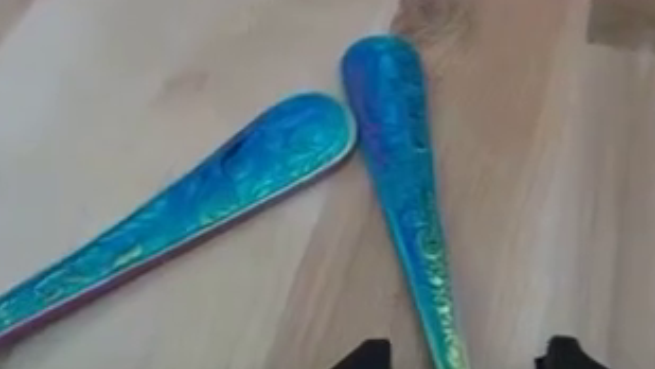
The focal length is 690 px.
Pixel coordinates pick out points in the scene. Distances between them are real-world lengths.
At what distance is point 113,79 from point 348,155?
0.182 ft

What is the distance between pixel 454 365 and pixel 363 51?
7.1cm

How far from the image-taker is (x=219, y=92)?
14.8 cm

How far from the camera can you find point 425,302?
11.0 cm

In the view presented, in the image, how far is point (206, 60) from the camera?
0.154 metres

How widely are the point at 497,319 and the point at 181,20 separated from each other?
0.100m

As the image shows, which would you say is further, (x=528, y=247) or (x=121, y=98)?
(x=121, y=98)

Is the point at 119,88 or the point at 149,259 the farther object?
the point at 119,88

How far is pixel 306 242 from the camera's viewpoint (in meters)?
0.124

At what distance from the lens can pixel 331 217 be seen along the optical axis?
12.6 cm

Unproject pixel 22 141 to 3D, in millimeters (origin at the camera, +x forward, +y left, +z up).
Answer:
(145, 61, 8)

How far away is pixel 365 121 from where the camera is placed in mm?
135

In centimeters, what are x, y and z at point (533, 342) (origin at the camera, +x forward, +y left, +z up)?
(10.6, -3.3, -2.5)

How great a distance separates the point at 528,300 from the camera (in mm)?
110

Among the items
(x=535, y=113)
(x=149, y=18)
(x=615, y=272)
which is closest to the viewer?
(x=615, y=272)

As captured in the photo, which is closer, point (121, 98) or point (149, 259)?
point (149, 259)

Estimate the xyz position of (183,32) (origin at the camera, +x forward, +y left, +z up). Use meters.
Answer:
(0.160, 0.031, 0.033)

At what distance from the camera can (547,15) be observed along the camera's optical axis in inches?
5.97

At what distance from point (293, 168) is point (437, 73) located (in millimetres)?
38

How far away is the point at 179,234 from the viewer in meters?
0.125

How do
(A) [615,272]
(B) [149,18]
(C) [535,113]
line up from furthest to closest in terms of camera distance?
(B) [149,18]
(C) [535,113]
(A) [615,272]

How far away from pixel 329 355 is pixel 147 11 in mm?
96

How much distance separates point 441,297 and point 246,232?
0.038m
